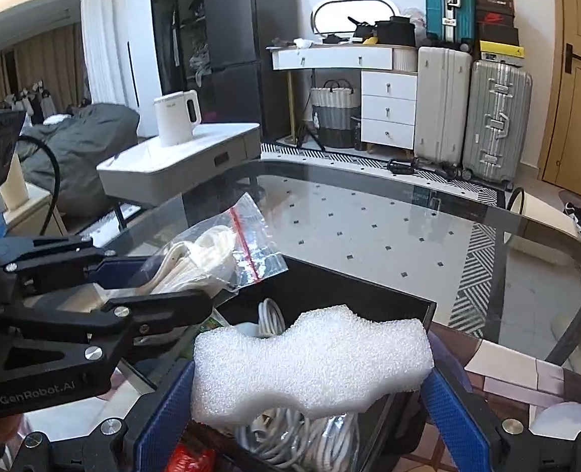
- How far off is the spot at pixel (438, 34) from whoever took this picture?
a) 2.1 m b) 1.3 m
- b
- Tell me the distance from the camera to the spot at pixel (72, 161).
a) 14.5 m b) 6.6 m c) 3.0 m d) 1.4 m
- d
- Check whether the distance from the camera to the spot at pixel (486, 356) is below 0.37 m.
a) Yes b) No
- a
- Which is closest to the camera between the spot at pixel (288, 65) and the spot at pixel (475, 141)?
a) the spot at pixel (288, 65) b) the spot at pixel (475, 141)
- b
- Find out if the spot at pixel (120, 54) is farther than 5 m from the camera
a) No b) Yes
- a
